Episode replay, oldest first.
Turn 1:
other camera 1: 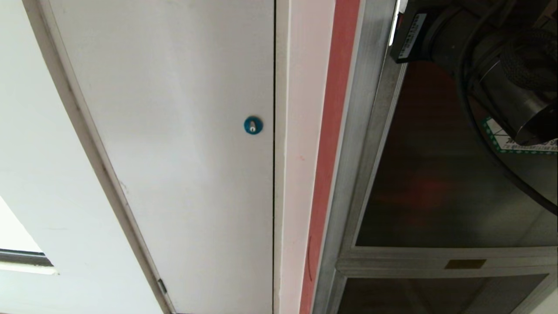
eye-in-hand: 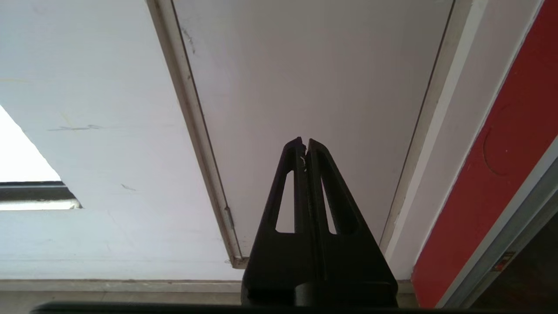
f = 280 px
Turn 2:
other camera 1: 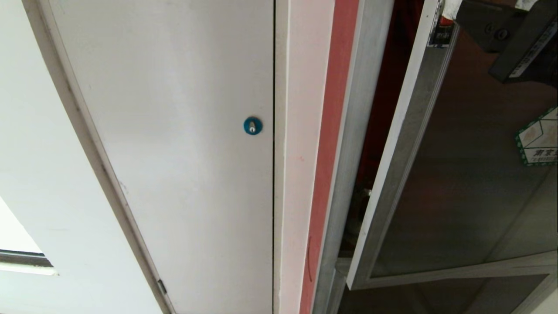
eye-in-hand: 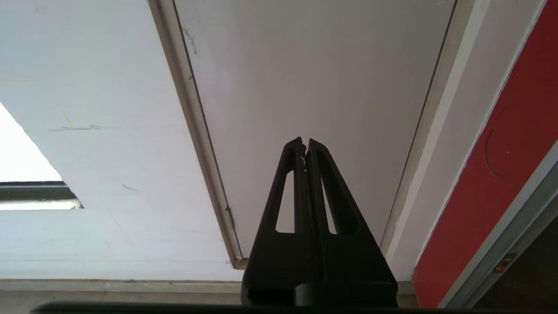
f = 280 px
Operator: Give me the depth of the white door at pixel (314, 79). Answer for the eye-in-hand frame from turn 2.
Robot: 59 cm
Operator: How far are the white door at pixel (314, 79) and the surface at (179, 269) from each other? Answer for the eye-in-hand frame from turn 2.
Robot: 88 cm
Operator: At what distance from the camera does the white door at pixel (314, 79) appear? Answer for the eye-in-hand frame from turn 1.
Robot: 60 cm
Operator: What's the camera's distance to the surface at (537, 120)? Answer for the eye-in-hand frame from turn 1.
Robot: 47 cm
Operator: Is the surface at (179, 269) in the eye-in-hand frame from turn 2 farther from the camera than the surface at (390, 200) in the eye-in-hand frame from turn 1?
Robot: Yes
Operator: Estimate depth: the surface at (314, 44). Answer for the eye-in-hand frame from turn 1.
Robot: 55 cm
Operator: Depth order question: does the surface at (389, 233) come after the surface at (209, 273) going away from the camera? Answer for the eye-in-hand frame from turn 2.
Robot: No
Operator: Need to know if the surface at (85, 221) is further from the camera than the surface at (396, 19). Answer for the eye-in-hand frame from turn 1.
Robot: Yes
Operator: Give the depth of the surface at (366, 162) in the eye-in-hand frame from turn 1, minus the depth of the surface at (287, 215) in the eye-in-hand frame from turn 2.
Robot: -11 cm
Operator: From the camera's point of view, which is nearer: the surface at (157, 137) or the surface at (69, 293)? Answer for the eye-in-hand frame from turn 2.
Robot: The surface at (157, 137)
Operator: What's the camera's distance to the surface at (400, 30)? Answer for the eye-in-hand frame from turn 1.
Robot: 53 cm
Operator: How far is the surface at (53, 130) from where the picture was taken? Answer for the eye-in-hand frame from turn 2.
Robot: 67 cm
